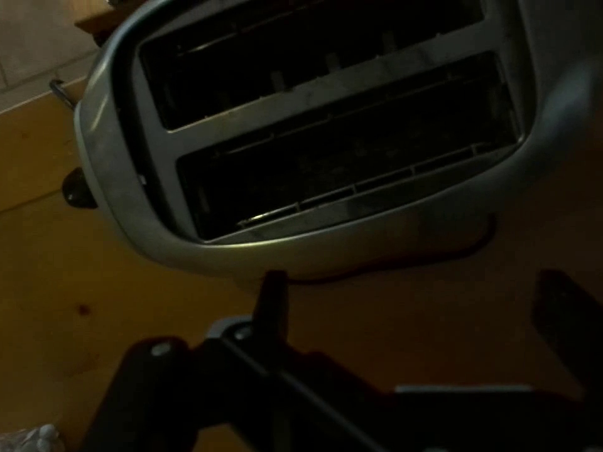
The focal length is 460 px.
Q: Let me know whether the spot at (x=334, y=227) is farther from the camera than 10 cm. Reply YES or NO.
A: YES
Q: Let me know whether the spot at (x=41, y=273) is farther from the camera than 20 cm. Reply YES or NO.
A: YES
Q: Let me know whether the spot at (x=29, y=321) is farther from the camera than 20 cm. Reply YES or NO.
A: YES
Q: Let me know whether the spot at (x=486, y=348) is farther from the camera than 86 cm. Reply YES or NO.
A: NO
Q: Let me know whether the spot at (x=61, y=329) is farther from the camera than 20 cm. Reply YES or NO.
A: YES
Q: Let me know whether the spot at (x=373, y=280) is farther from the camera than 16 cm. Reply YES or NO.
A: YES
